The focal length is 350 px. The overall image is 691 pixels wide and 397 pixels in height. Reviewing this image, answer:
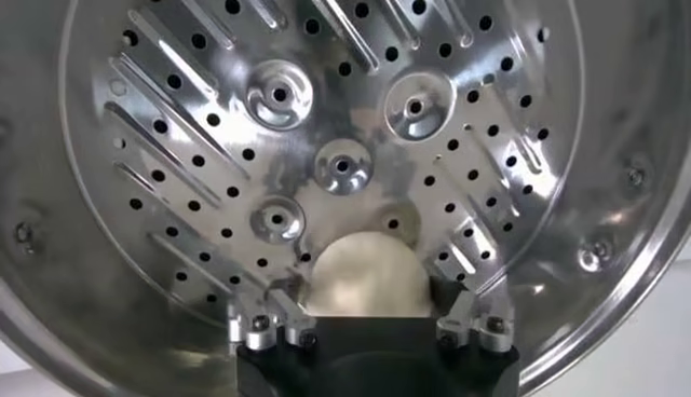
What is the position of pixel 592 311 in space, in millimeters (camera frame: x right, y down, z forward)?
(123, 56, 178)

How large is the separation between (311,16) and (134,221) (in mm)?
151

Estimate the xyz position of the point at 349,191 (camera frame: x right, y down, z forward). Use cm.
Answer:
(0.0, -0.5, 21.0)

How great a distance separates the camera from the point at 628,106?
6.77 inches

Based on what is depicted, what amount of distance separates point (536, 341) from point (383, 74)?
16.2 cm

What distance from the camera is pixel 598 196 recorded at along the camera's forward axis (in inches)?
7.68

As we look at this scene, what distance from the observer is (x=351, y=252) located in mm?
237

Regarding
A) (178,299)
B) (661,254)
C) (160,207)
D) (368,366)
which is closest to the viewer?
(368,366)

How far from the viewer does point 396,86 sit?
0.185 meters

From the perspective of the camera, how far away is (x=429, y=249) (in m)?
0.232

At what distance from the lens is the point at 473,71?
185 millimetres

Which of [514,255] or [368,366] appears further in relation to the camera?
[514,255]

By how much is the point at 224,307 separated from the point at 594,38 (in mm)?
264

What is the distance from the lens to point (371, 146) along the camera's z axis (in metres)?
0.199

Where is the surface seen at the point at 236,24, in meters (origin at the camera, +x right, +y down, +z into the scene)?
(-0.053, -0.082, 0.164)

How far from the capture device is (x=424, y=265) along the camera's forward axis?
0.237m

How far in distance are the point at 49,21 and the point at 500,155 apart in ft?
0.754

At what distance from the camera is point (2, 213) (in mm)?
143

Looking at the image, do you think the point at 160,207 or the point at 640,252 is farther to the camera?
the point at 160,207

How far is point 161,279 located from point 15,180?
3.84 inches

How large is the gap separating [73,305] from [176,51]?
0.133 metres

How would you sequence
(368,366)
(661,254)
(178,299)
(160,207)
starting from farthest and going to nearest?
(178,299), (160,207), (661,254), (368,366)

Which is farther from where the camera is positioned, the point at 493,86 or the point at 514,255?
the point at 514,255
